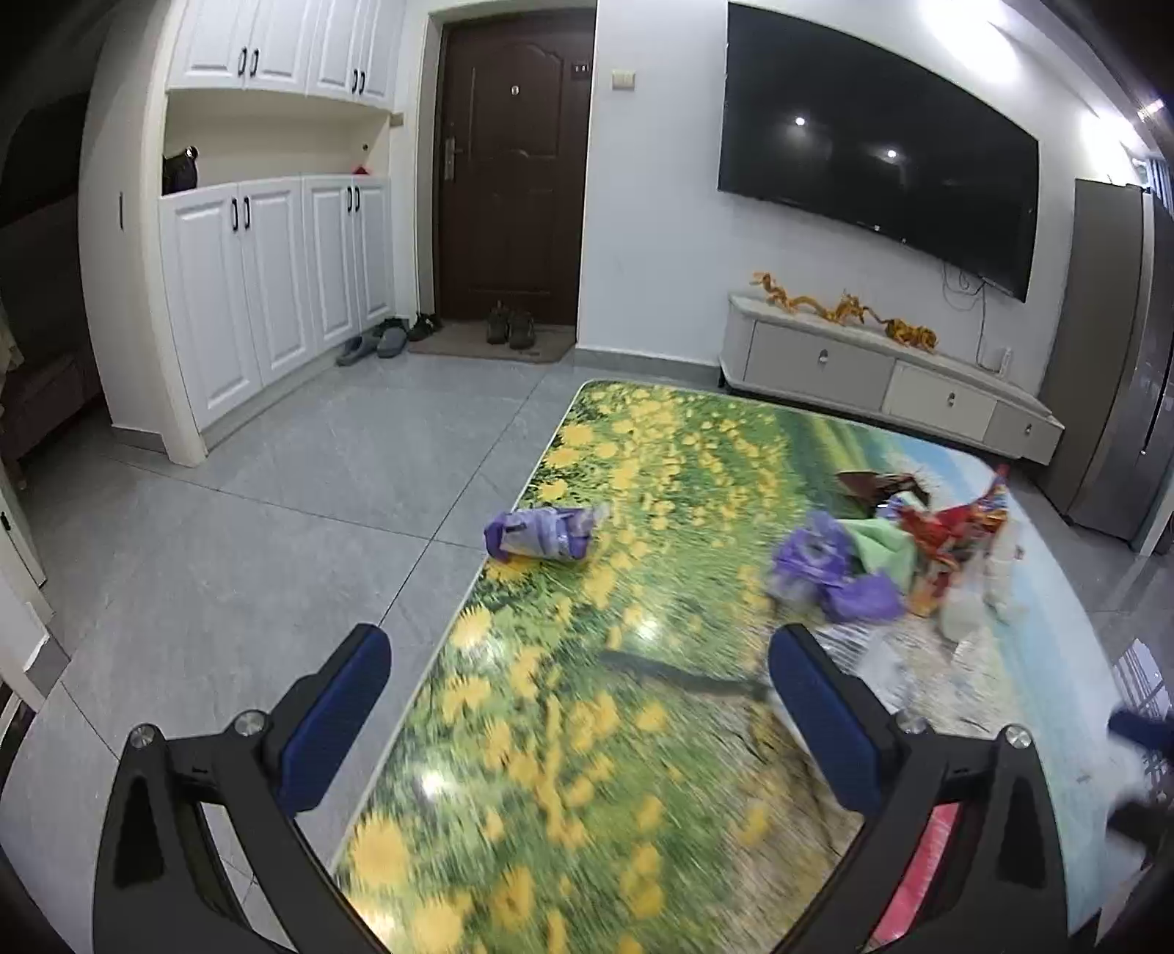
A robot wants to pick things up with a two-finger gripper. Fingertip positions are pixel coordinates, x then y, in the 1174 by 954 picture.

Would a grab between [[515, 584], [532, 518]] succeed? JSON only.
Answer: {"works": true}

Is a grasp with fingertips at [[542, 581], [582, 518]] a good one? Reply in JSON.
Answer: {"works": true}

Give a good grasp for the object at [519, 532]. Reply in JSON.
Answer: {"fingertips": [[472, 543], [609, 544]]}

